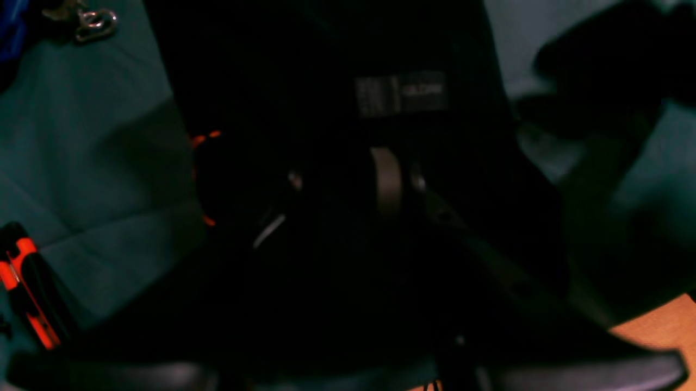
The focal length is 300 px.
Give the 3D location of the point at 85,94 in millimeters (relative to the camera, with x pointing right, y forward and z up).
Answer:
(-218, 236, 85)

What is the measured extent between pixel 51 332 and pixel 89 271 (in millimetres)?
54

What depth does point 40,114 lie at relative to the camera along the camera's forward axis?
0.784 ft

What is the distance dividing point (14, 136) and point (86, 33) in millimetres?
105

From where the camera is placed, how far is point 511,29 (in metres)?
0.203

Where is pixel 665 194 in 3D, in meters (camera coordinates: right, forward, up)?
(0.198, 0.184, 0.003)

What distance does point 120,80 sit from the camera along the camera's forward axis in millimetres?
234

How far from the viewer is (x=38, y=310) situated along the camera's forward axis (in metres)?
0.223

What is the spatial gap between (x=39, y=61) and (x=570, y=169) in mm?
421

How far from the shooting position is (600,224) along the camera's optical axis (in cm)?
18.8

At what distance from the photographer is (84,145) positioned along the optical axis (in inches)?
9.16

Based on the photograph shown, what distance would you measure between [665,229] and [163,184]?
346 mm

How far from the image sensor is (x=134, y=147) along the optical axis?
0.749ft

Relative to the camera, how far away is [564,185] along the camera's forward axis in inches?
7.56

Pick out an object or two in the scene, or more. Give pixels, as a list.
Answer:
- small grey tag (402,94)
